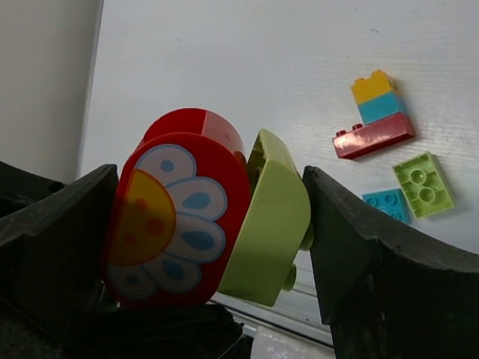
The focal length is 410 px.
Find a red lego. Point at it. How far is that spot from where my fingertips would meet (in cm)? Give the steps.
Where the fingertips would meet: at (209, 178), depth ~ 14.9 cm
Red lego: at (367, 139), depth ~ 35.6 cm
Ahead = object depth - fingertip depth = 35.6 - 14.9 = 20.7 cm
Right of the fingertips ~ 12.8 cm
Down from the fingertips ~ -0.7 cm
Straight-line distance = sqrt(ahead**2 + right**2 + down**2) = sqrt(20.7**2 + 12.8**2 + (-0.7)**2) = 24.3 cm
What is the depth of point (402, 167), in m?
0.348
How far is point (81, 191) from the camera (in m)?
0.118
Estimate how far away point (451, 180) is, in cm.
33.9
